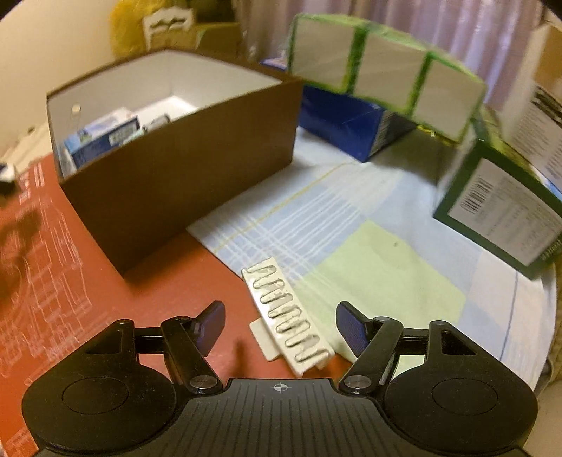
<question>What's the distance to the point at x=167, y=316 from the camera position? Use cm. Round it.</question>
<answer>The z-distance from the camera to the point at x=167, y=316 is 20 cm.</answer>
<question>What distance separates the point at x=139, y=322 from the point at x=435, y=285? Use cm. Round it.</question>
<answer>Measured in 3D, the distance from the point at x=139, y=322 to the point at x=435, y=285 is 28 cm.</answer>
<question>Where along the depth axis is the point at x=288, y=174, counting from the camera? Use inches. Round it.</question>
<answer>The camera is separated from the point at x=288, y=174 by 12 in.</answer>
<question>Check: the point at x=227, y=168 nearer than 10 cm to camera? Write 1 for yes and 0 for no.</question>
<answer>0</answer>
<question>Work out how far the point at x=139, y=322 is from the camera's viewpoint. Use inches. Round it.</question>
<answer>Relative to the camera, the point at x=139, y=322 sits at a depth of 7 in.</answer>
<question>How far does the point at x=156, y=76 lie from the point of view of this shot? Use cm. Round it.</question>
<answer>The depth of the point at x=156, y=76 is 39 cm.</answer>
